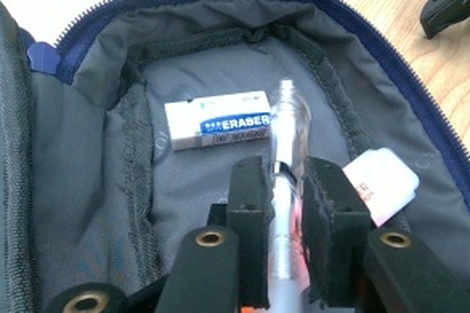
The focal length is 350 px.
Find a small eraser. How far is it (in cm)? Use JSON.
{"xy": [385, 180], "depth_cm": 12.6}
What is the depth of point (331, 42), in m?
0.153
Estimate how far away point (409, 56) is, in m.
0.193
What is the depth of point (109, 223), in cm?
12.7
